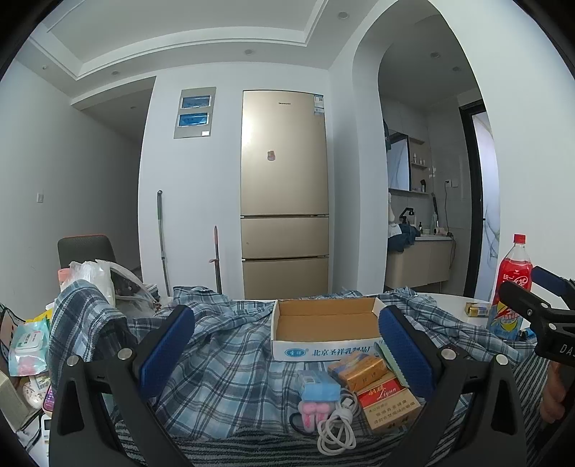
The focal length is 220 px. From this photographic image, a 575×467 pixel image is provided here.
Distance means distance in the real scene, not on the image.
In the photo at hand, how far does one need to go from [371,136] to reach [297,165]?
0.644 metres

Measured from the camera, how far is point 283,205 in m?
1.264

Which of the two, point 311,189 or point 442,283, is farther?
point 442,283

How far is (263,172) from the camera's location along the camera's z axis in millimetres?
1222

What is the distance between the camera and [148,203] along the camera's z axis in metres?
1.574

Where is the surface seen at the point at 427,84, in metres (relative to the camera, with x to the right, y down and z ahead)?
(1.397, -1.576, 1.439)

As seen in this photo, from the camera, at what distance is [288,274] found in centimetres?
131.3

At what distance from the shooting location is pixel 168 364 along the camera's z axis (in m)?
0.071

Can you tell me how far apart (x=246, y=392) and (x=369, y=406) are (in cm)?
15.9

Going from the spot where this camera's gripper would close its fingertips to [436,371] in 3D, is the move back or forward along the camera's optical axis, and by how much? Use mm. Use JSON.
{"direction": "back", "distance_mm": 78}

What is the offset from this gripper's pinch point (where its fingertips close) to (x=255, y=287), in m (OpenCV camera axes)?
(-0.190, 0.233, 1.161)

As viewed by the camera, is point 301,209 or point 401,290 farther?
point 301,209

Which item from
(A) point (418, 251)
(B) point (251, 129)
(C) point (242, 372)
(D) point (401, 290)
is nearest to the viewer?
(C) point (242, 372)

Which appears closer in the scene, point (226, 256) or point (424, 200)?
point (226, 256)

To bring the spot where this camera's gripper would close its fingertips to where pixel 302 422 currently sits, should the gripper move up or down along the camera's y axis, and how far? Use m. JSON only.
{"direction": "down", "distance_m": 0.169}

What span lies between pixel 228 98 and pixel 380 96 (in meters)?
1.570

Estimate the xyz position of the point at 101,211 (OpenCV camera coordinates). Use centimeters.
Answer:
(-261.5, -42.8, 225.2)

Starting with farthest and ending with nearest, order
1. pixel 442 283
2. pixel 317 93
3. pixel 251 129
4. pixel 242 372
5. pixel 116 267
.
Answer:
pixel 442 283
pixel 317 93
pixel 251 129
pixel 116 267
pixel 242 372

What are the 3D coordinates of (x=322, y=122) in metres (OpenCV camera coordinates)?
(0.221, -0.760, 1.241)

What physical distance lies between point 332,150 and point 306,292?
4.109 feet

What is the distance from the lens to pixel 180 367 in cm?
25.6

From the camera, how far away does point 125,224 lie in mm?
2886

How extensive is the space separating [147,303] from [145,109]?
2905 millimetres

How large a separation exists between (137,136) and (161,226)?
8.285ft

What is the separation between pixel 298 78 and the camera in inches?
65.46

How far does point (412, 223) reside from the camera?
1.935m

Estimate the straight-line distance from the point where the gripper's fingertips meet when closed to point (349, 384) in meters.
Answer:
0.169
